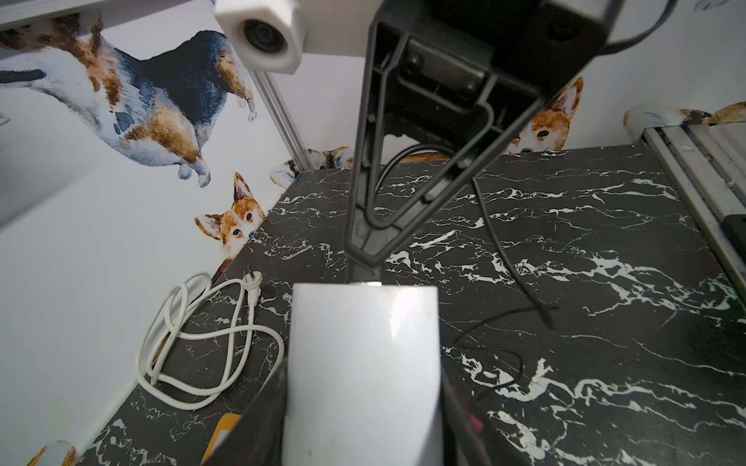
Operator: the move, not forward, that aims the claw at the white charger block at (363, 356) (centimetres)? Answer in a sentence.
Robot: The gripper is lined up with the white charger block at (363, 356) once it moves 0.0 cm to the left and 2.8 cm up.
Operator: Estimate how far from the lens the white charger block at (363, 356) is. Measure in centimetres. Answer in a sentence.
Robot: The distance between the lens and the white charger block at (363, 356) is 7.0 cm.
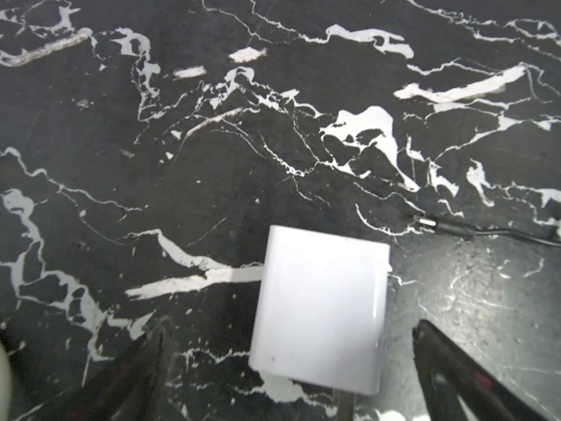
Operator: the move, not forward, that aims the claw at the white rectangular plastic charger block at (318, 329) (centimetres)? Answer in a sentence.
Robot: The gripper is lined up with the white rectangular plastic charger block at (318, 329) once it moves 0.8 cm to the right and 0.6 cm up.
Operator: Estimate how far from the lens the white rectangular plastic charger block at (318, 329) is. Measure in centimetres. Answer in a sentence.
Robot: The distance between the lens and the white rectangular plastic charger block at (318, 329) is 9.0 cm.
